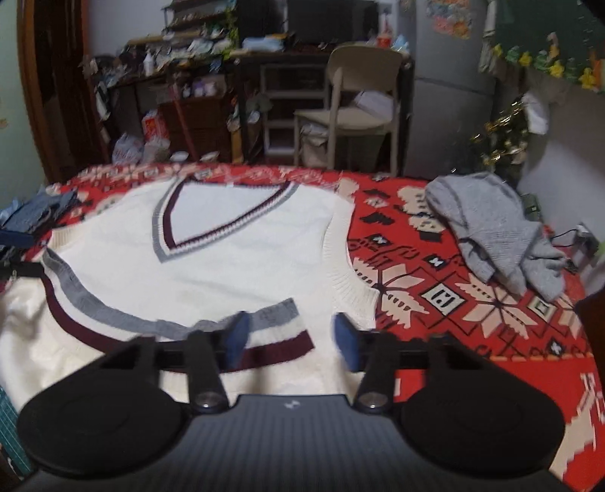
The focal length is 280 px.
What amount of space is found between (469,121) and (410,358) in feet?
5.348

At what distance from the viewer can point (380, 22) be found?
1.332m

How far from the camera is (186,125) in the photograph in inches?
63.26

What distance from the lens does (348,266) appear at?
259 millimetres

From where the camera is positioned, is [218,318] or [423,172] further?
[423,172]

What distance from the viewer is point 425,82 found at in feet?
3.721

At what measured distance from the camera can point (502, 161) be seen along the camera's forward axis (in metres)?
1.012

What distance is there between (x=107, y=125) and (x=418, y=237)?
223.2 centimetres

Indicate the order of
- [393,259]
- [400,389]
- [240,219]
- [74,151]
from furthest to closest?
1. [74,151]
2. [240,219]
3. [393,259]
4. [400,389]

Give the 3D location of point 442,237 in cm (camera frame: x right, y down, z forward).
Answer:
(17.9, -1.5, 30.2)

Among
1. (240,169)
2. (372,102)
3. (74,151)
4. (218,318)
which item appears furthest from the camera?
(74,151)

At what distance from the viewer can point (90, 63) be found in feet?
4.133

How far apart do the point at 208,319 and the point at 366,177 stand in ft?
1.113

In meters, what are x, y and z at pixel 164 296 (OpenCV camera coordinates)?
(-0.117, 0.042, 0.235)

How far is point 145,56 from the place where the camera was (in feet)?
4.731

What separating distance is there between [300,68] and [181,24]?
0.966 m

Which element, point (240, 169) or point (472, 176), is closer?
point (472, 176)

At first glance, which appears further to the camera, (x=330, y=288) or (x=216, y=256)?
(x=216, y=256)

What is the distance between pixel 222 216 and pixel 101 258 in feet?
0.527

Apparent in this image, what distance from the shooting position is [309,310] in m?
0.219

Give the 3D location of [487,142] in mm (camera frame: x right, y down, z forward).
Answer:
(961, -531, 1068)

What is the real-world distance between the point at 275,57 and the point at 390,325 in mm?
1525

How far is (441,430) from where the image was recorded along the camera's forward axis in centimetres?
4.3
